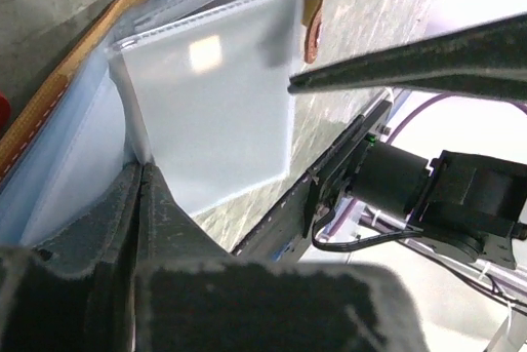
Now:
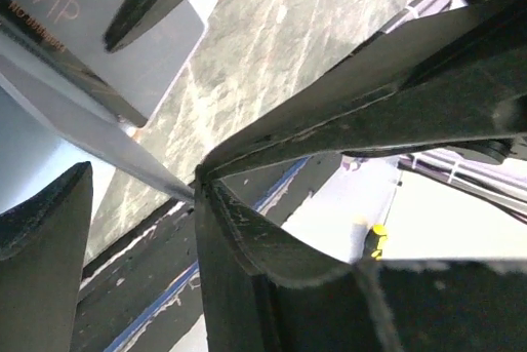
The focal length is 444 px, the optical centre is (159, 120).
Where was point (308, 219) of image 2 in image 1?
hidden
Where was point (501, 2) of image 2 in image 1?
moved
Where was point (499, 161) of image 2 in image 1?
[473, 259]
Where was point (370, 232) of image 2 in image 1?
hidden
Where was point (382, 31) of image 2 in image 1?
[361, 115]
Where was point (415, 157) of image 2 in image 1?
[375, 215]
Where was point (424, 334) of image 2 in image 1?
on the gripper
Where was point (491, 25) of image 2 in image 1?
moved
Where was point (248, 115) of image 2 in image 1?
[233, 232]
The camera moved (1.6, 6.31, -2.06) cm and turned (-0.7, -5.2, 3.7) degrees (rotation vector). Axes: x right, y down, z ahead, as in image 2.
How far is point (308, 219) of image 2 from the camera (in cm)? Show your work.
In image 1: hidden, so can't triangulate
Estimated depth: about 44.3 cm
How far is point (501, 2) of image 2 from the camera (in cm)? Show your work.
In image 1: it moved, so can't triangulate
Estimated depth: about 7.9 cm
